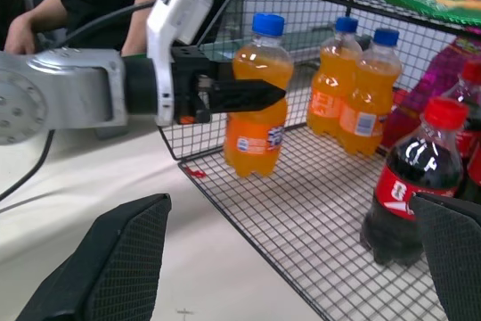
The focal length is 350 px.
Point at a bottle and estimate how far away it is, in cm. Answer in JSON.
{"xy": [424, 163], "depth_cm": 27.2}
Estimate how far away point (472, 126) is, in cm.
34.9
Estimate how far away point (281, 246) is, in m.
0.341
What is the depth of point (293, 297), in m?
0.297
